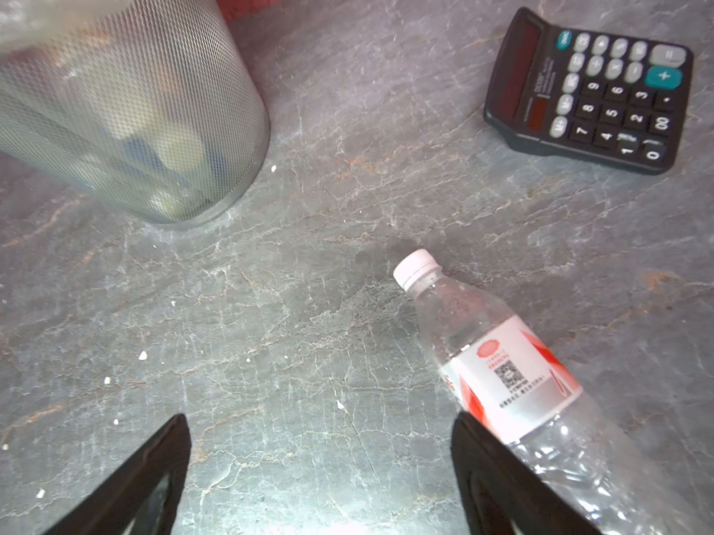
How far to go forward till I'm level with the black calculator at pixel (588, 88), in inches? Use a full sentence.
Depth-wise, along the approach, the black calculator at pixel (588, 88) lies in front of the fingers by 8.7 inches.
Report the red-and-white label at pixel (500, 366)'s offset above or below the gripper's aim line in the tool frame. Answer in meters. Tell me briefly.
Shift 0.044 meters down.
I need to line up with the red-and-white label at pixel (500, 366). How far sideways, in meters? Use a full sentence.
The arm's lateral step to align the jaws with the red-and-white label at pixel (500, 366) is 0.110 meters right.
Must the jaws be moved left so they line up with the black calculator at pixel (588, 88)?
nope
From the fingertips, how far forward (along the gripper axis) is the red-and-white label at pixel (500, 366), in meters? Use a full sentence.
The axial distance from the jaws to the red-and-white label at pixel (500, 366) is 0.068 meters.
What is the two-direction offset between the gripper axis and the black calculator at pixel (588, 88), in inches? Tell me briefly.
Move 9.1 inches right and 3.7 inches up.
